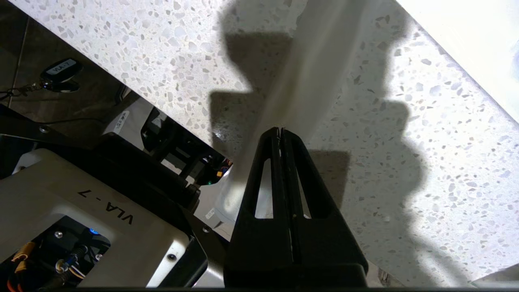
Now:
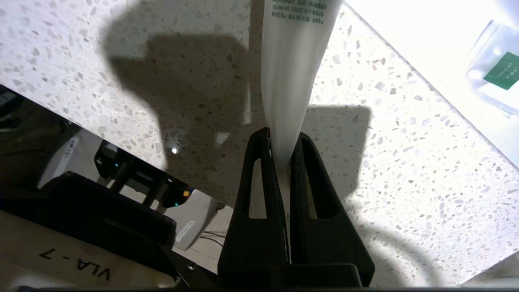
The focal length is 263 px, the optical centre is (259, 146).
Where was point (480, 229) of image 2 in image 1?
[497, 220]
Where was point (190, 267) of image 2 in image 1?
[205, 230]
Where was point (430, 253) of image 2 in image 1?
[437, 240]
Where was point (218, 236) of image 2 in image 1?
hidden
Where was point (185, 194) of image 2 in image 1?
[218, 174]
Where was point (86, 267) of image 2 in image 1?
[113, 210]
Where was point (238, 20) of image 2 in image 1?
out of view
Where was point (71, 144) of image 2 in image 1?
[123, 116]
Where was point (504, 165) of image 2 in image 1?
out of view
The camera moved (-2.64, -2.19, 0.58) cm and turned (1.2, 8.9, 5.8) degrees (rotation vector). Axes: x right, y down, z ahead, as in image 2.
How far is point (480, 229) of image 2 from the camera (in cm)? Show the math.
Match in image 1: (497, 220)
Lens distortion: small
Corrected for the turn = (497, 220) rotated by (-1.2, -8.9, -5.8) degrees = (438, 197)
Parallax in x = 438 − 480 = -42 px
Pixels from centre = 438 − 259 = 179 px
Depth = (focal length × move right − pixels from centre × move ahead) ÷ parallax = (263 × (-2.64) − 179 × 0.58) ÷ (-42) = (-694.32 − 103.82) ÷ (-42) = -798.14 ÷ (-42) = 19.0 cm
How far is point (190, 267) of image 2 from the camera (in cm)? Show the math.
Match in image 1: (205, 230)
Lens distortion: small
Corrected for the turn = (205, 230) rotated by (-1.2, -8.9, -5.8) degrees = (170, 247)
Parallax in x = 170 − 190 = -20 px
Pixels from centre = 170 − 259 = -89 px
Depth = (focal length × move right − pixels from centre × move ahead) ÷ parallax = (263 × (-2.64) − (-89) × 0.58) ÷ (-20) = (-694.32 − (-51.62)) ÷ (-20) = -642.7 ÷ (-20) = 32.1 cm
